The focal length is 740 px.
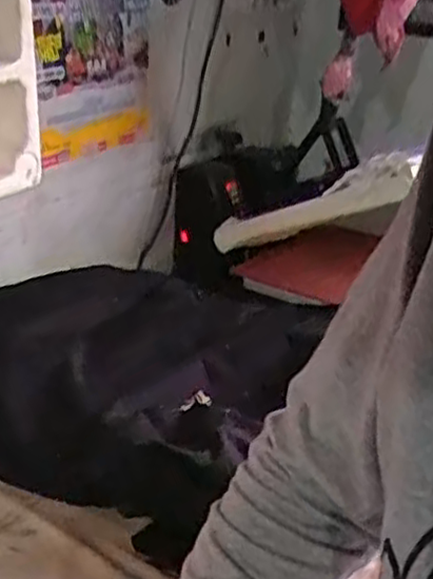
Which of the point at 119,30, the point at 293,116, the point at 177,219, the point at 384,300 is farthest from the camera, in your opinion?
the point at 293,116

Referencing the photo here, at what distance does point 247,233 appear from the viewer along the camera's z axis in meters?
1.350

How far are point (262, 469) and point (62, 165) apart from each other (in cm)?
92.0

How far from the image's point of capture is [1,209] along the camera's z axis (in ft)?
3.646

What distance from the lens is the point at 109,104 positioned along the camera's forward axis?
1.385 metres

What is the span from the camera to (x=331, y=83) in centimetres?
139.1

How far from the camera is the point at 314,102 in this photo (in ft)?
5.731

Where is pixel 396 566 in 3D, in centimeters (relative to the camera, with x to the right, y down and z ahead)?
(8.3, 12.7, 33.4)

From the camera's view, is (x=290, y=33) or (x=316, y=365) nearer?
(x=316, y=365)

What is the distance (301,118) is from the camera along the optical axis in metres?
1.731

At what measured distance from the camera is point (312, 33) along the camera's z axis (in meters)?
1.680

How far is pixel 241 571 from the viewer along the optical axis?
39.6 cm

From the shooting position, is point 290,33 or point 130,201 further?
point 290,33

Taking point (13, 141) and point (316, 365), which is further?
point (13, 141)

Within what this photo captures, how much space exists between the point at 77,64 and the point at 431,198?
1026mm

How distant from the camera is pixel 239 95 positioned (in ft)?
5.110

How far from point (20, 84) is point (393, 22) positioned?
0.624m

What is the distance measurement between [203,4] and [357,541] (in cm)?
120.6

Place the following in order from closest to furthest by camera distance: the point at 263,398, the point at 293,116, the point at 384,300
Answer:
the point at 384,300 < the point at 263,398 < the point at 293,116

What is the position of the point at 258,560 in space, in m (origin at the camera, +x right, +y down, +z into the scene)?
(0.024, 0.151, 0.399)

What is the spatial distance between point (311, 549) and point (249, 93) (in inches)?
50.71

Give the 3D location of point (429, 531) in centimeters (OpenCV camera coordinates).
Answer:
(9.3, 10.6, 32.2)

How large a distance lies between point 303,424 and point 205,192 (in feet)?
3.794
